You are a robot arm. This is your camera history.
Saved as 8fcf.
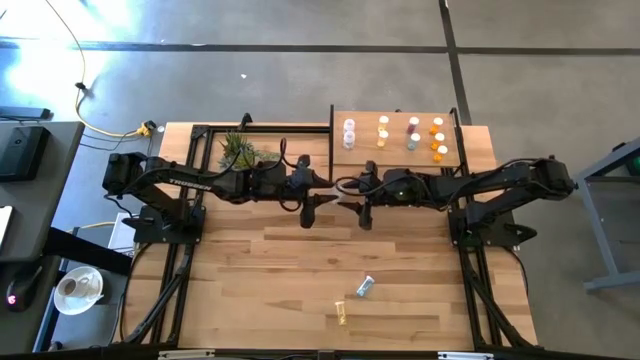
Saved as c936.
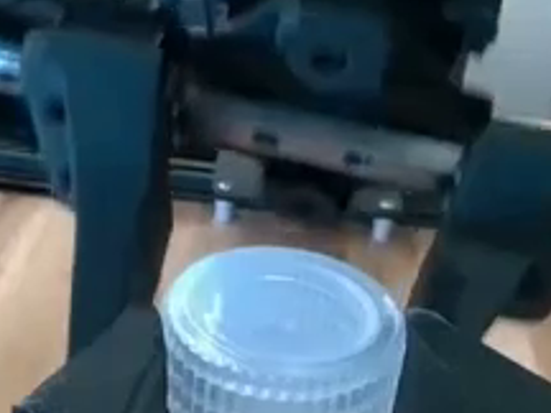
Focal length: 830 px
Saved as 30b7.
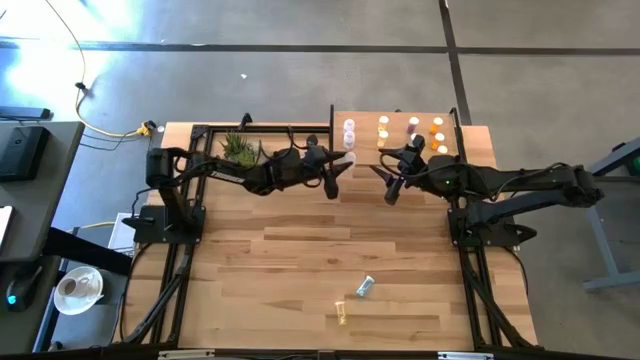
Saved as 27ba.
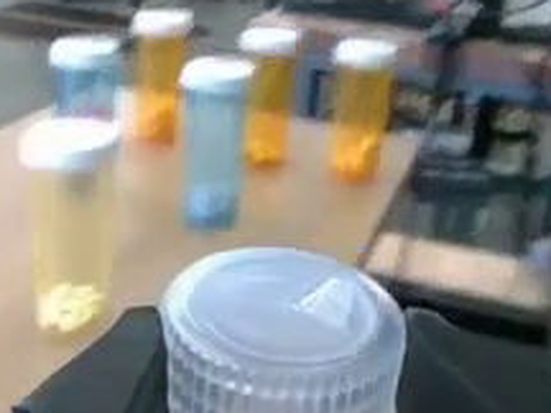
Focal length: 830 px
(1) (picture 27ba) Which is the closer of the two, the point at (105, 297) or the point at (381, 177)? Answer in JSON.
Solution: {"result": "point at (105, 297)"}
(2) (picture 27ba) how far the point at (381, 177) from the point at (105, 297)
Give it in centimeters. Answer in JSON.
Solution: {"result_cm": 17.4}
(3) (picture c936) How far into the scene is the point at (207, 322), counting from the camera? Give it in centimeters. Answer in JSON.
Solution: {"result_cm": 10.5}
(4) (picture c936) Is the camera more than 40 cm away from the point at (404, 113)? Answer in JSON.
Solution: {"result": false}
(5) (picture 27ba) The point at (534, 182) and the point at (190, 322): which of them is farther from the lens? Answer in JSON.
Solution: {"result": "point at (534, 182)"}
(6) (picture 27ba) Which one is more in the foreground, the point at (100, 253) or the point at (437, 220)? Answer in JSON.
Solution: {"result": "point at (100, 253)"}
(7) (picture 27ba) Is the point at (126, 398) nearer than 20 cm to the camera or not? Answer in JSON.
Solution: {"result": true}
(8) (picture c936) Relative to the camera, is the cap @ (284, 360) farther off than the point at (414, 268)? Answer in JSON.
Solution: {"result": false}
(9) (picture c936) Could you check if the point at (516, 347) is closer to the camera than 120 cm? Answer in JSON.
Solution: {"result": true}
